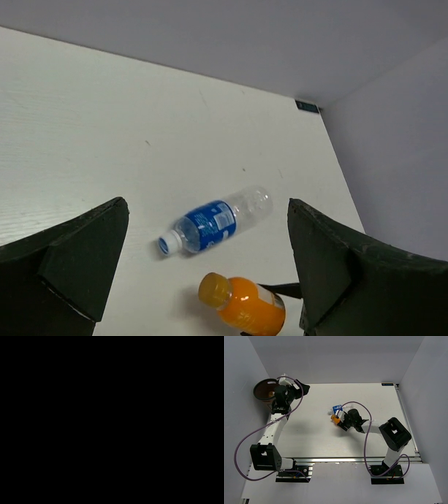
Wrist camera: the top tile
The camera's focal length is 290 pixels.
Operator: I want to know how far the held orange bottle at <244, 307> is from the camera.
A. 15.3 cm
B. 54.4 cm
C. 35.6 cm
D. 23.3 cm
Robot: C
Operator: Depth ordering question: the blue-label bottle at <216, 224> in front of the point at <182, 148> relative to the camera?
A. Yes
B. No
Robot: A
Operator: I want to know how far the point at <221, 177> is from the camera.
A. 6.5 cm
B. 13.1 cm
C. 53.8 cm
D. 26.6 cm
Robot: C
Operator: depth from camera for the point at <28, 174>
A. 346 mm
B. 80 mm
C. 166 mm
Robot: A
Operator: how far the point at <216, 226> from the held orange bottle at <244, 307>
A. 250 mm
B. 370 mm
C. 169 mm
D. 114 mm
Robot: D
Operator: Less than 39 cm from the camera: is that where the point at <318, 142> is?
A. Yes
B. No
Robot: B
